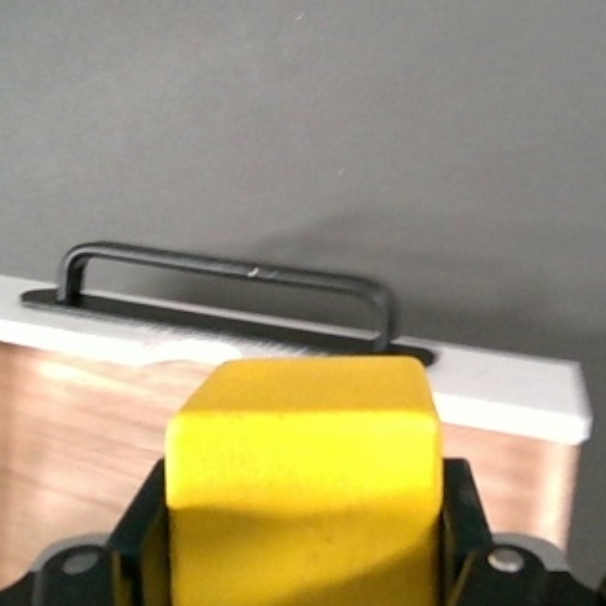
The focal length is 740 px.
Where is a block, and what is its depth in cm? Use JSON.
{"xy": [304, 461], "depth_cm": 13.1}
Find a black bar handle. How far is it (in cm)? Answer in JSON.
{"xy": [69, 280], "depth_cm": 35.1}
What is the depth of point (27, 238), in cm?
50.3
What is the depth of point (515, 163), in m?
0.432
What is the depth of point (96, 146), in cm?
48.2
